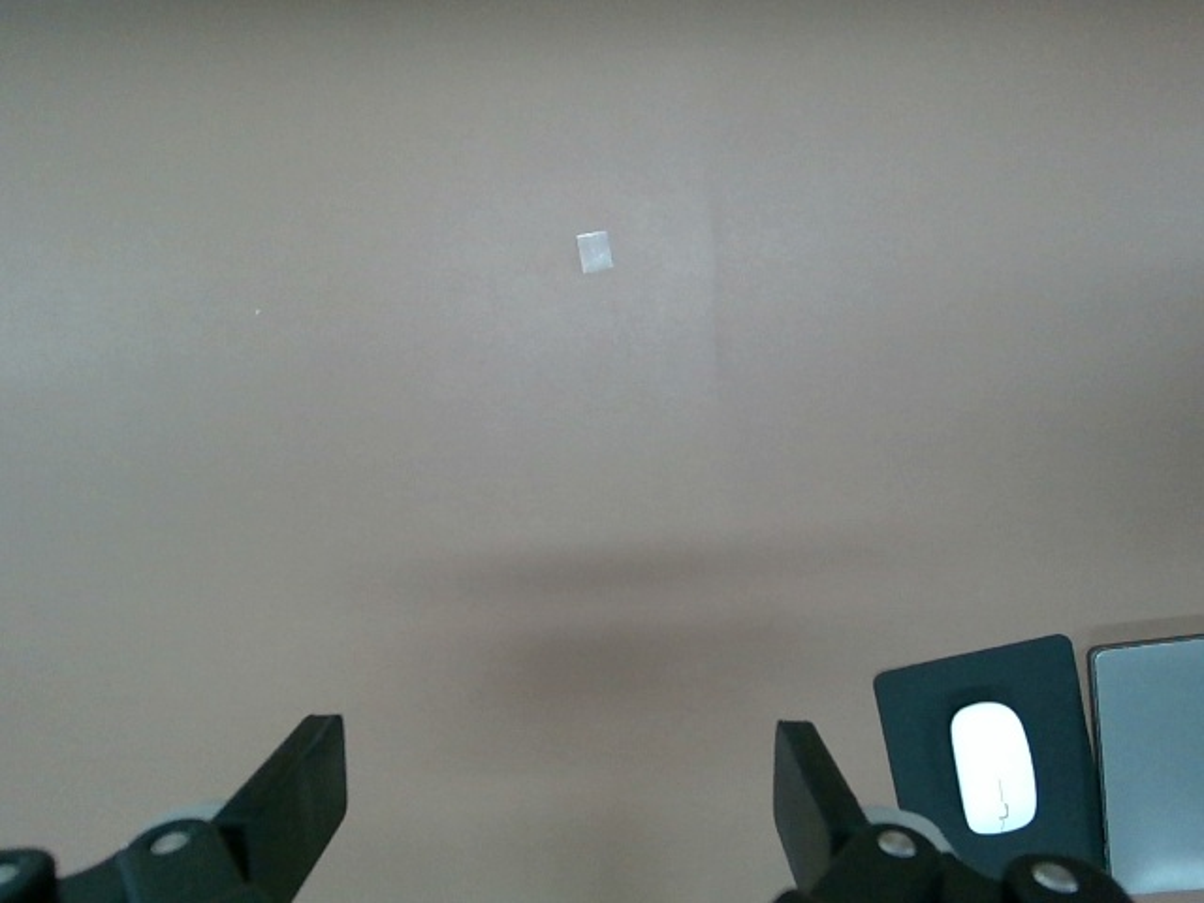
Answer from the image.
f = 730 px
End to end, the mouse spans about 11.1 cm.
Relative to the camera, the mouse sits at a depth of 58.2 cm.
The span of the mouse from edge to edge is 5.7 cm.
